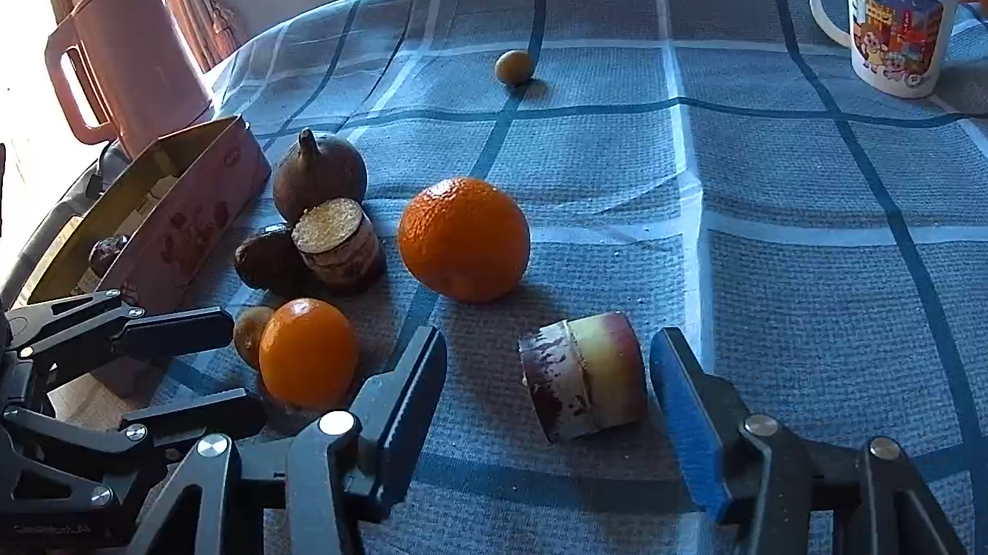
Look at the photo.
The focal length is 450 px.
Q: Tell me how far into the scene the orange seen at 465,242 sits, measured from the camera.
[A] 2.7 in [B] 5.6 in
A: B
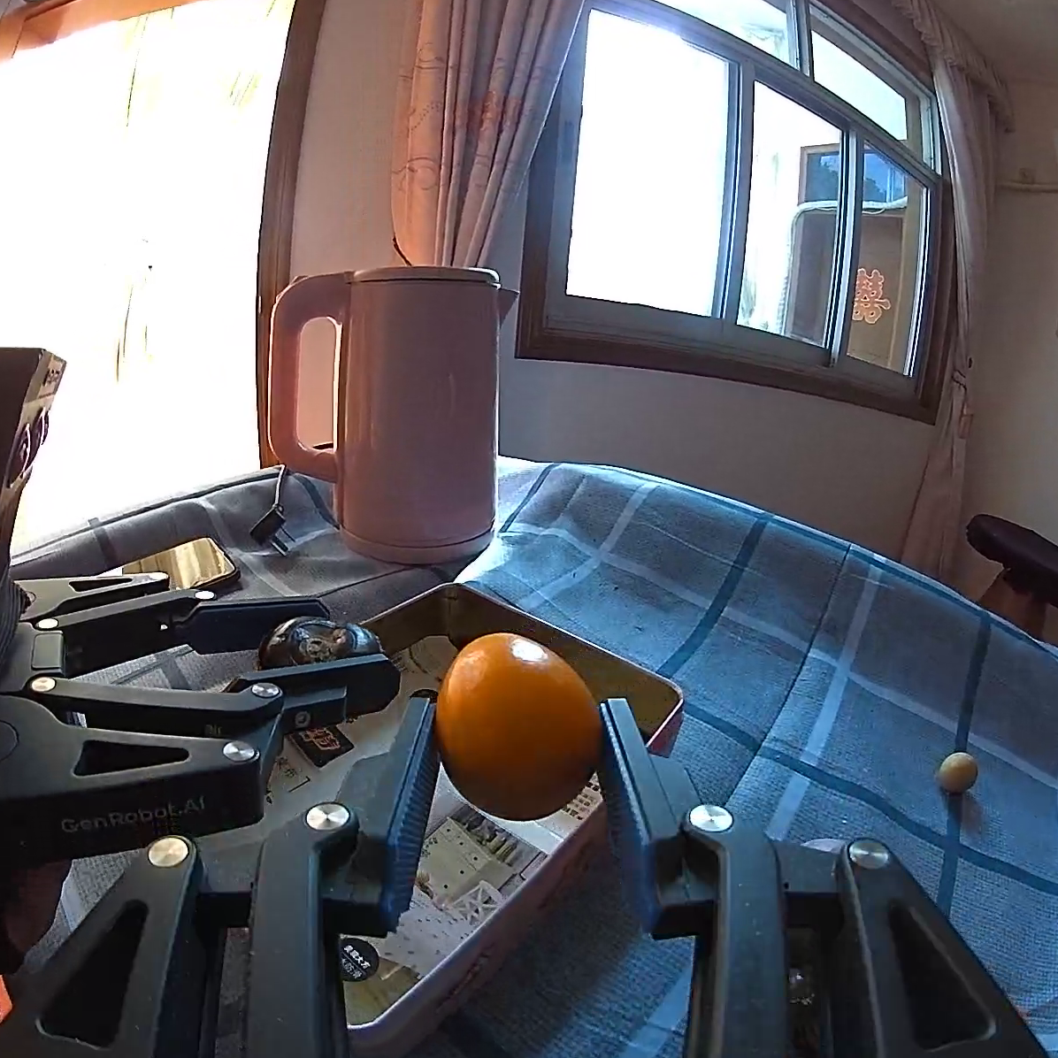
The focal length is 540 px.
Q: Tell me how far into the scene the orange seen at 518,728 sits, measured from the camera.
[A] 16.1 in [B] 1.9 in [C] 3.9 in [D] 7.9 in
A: C
